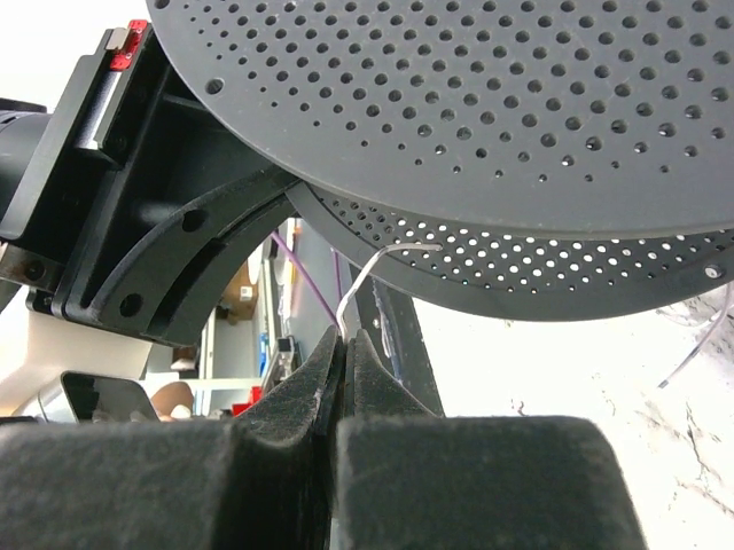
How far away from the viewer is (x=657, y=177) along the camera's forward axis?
62 mm

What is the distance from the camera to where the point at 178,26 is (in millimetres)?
94

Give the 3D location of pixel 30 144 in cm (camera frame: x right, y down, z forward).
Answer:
(-11.5, -4.5, 15.0)

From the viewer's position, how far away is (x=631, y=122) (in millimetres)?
65

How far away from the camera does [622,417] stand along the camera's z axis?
0.226 m

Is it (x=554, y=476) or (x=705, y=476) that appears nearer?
(x=554, y=476)

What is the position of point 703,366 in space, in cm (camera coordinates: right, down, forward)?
(14.3, 3.8, 19.1)

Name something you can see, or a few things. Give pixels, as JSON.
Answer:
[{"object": "thin white cable", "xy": [360, 279]}]

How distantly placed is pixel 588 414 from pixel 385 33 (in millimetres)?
234

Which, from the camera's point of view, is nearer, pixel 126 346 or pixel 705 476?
pixel 126 346

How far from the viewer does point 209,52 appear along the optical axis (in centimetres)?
8.8

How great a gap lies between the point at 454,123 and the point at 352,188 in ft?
0.063

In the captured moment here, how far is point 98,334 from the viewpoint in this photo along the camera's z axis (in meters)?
0.153

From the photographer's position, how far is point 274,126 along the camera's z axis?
0.080 meters

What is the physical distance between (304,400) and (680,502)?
20.2cm

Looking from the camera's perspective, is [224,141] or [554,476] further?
[224,141]

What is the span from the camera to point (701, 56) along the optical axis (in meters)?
0.066

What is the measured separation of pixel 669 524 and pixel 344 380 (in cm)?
19.6
